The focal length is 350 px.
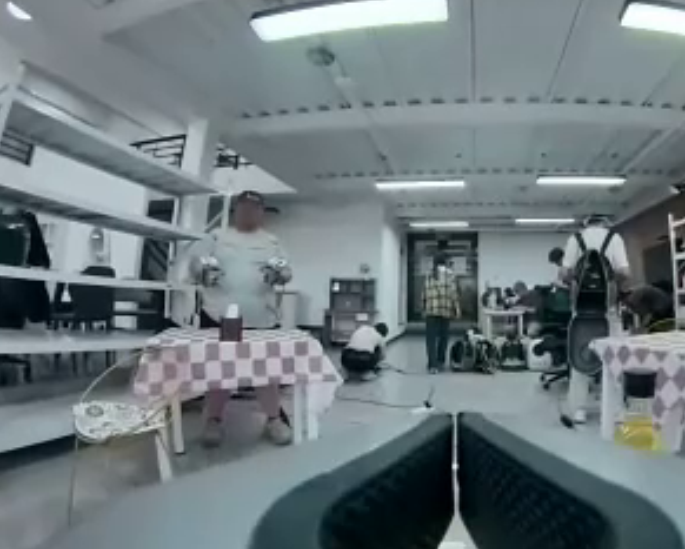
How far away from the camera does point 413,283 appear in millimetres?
5751

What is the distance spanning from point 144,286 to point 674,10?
12.358ft

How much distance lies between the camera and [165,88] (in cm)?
331.6

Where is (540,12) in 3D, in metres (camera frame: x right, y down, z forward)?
(1.232, -1.785, 1.749)

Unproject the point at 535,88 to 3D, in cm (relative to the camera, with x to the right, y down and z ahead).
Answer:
(168.7, -171.8, 262.4)

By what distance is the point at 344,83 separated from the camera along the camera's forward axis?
2.609m

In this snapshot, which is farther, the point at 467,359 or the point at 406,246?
the point at 406,246

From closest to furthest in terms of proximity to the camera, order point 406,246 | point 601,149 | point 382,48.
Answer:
1. point 382,48
2. point 601,149
3. point 406,246

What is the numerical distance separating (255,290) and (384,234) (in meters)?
3.722

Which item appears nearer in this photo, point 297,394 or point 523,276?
point 297,394

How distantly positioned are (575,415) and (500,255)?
3.328m

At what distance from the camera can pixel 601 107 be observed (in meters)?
2.606

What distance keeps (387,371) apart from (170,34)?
13.795 ft

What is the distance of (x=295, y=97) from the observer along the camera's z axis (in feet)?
11.260

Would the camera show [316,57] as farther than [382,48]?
No

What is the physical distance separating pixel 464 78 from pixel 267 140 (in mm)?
2609

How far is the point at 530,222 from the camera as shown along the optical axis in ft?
16.174

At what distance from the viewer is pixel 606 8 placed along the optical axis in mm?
1506

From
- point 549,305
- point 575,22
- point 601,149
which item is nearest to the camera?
point 575,22

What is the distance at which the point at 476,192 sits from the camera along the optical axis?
15.920 ft

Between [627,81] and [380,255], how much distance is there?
13.973 ft

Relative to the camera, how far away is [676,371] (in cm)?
85.3

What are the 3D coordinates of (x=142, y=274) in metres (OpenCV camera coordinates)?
(-3.065, 0.042, 5.426)
